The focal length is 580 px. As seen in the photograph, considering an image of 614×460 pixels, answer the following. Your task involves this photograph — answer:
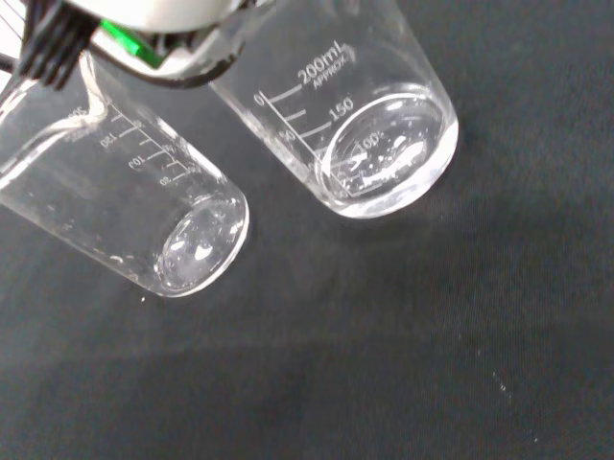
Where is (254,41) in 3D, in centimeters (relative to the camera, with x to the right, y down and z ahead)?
(-1.5, -5.2, 16.0)

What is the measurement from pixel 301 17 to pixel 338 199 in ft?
0.251

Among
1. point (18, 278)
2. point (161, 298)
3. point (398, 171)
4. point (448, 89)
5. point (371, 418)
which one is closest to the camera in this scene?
point (371, 418)

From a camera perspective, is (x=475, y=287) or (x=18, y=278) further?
(x=18, y=278)

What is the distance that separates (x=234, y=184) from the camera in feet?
0.891

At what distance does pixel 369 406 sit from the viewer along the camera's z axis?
0.180m

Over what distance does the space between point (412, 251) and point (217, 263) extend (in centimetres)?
9.2

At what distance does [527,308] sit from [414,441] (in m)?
0.050

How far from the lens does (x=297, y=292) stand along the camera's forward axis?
22.3cm

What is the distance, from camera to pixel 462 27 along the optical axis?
0.830 ft

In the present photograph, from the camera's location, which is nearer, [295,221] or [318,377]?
[318,377]

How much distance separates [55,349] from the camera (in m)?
0.295

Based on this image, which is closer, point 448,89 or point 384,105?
point 384,105

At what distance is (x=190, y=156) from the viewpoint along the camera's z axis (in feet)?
0.813

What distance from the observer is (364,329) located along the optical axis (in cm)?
19.7

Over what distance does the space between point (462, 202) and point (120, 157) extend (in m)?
0.125

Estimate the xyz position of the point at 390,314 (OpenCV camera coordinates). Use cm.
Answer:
(2.7, 2.8, 19.4)

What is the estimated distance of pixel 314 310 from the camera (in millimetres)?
213

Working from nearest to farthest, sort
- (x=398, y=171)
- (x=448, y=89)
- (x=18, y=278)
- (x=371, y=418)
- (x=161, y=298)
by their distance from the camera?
(x=371, y=418)
(x=398, y=171)
(x=448, y=89)
(x=161, y=298)
(x=18, y=278)

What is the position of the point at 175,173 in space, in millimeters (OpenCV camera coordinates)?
(-55, -24, 242)

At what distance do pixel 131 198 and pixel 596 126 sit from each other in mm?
168

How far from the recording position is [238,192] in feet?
0.885

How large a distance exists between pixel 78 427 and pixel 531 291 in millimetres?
193
